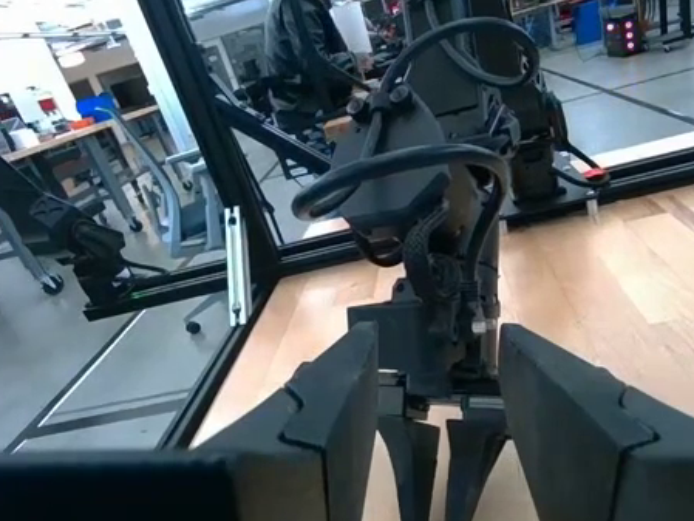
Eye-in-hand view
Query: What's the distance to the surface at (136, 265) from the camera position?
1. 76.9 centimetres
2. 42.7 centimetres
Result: 1
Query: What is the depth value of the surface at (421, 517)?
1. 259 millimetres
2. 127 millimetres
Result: 1
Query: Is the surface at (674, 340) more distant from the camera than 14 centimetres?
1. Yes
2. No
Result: 1
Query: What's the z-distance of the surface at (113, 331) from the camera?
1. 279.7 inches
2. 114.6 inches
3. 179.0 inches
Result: 2
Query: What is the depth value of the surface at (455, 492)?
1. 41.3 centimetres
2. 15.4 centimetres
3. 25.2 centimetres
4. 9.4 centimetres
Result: 3
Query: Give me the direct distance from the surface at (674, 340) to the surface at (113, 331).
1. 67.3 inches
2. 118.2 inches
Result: 2
